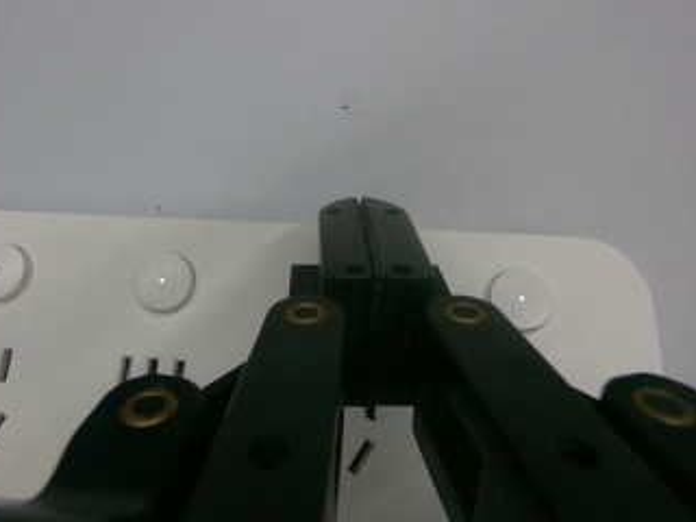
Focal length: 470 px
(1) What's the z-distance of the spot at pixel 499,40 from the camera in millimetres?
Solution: 173 millimeters
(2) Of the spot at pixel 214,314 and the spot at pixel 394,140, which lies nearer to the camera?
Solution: The spot at pixel 214,314
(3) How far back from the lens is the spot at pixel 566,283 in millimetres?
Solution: 115 millimeters
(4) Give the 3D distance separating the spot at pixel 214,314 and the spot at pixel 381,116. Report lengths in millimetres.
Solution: 93 millimeters
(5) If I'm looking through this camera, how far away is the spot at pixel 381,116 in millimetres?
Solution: 164 millimeters
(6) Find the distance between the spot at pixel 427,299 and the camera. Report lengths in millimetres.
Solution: 84 millimeters
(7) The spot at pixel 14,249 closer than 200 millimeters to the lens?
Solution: Yes
